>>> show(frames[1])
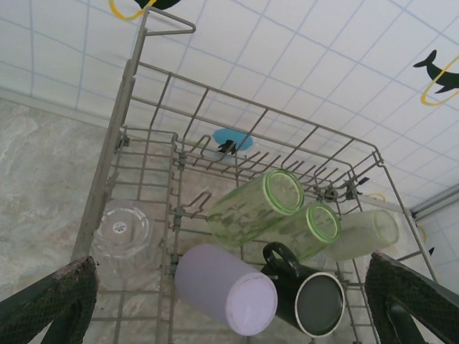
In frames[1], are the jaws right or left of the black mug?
left

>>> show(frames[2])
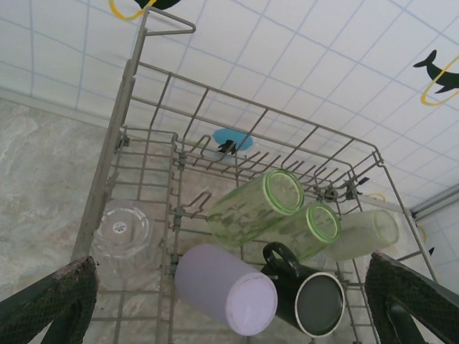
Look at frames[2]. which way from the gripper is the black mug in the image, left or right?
right

